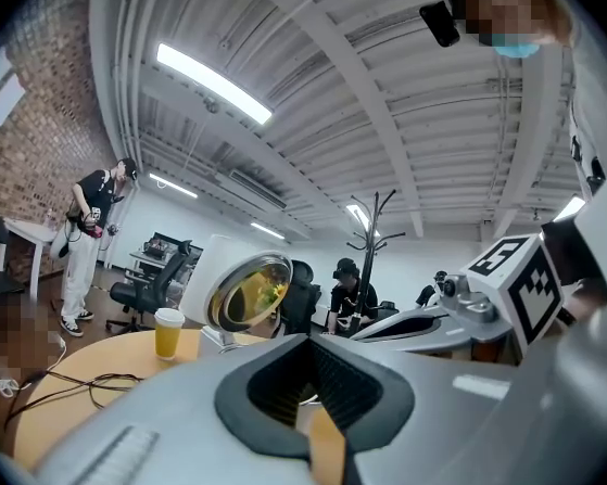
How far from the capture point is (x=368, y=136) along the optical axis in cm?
184.3

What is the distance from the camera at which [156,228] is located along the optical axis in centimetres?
349.6

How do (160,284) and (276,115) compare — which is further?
(276,115)

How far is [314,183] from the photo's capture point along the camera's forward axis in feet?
10.312

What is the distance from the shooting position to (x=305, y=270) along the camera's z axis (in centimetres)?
123.3

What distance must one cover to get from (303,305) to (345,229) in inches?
125.35

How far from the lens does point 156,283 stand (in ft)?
4.513

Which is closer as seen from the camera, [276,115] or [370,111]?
[370,111]

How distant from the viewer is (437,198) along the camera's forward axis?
2.400 metres

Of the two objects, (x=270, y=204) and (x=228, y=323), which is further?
(x=270, y=204)

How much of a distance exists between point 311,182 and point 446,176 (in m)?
2.292

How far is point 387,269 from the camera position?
3589 mm

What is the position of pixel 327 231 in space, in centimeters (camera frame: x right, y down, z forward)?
(71.3, -32.9, 487.4)

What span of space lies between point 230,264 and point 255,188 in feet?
10.479

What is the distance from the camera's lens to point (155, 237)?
11.298 ft

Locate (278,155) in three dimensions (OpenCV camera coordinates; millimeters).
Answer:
(-398, -1401, 2481)

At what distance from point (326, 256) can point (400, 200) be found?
2.465 metres

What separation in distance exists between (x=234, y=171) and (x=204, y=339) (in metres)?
3.190

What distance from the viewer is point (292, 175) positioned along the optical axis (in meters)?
2.683

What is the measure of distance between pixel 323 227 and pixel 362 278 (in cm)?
416.7

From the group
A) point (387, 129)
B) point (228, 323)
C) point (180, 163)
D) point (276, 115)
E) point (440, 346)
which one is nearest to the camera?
point (440, 346)

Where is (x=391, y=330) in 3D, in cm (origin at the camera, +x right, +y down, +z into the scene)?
(9.1, 9.0, 14.4)

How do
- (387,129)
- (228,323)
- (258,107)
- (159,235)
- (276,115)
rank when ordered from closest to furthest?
1. (228,323)
2. (258,107)
3. (387,129)
4. (276,115)
5. (159,235)
